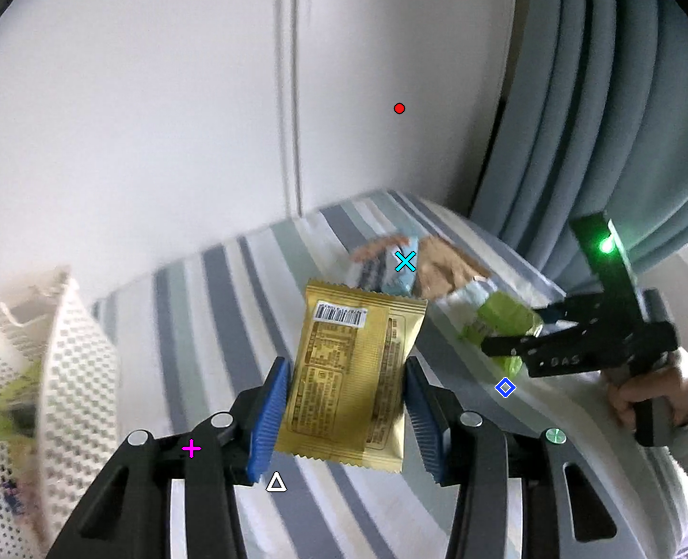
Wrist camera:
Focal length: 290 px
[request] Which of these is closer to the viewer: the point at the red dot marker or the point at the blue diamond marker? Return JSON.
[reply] {"answer": "point at the blue diamond marker"}
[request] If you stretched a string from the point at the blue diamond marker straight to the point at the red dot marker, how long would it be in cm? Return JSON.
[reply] {"answer_cm": 37.2}
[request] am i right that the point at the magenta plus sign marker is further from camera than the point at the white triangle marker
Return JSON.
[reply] {"answer": false}
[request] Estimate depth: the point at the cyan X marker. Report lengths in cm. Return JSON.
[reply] {"answer_cm": 26.5}
